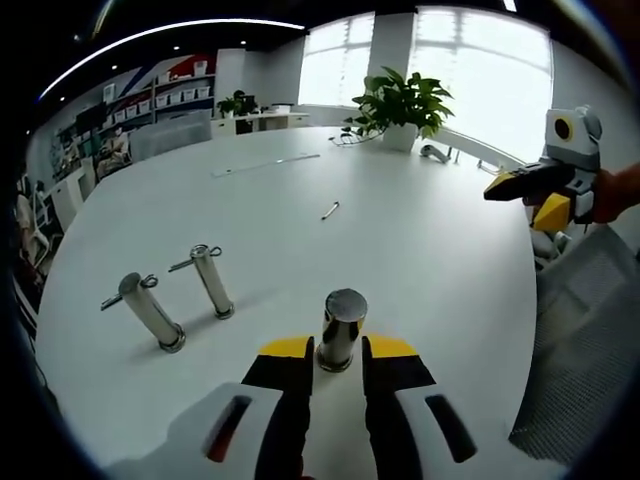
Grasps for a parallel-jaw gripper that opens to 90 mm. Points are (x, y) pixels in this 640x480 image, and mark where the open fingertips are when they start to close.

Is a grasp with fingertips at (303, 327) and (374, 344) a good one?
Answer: Yes

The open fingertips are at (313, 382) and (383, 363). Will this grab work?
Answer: No

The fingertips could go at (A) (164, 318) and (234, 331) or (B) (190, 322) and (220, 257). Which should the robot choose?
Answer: B

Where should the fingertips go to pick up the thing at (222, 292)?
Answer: [[196, 274], [209, 304]]

